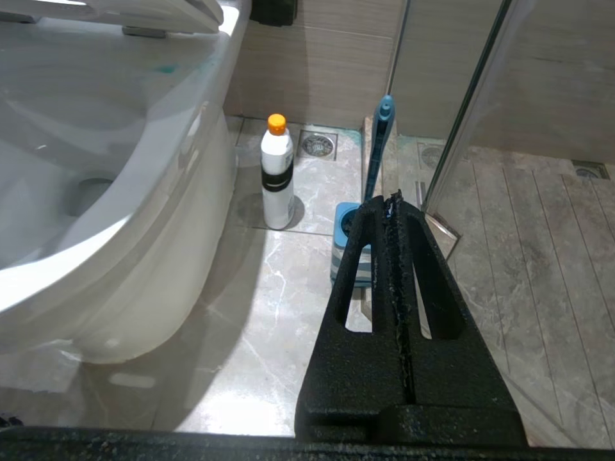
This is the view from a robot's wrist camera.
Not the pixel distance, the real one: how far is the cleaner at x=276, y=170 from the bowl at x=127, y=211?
Around 36.6 centimetres
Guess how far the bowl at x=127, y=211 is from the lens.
Around 45.2 centimetres
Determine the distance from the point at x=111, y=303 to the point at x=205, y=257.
Around 29.4 centimetres
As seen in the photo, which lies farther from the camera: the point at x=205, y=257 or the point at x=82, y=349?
The point at x=205, y=257
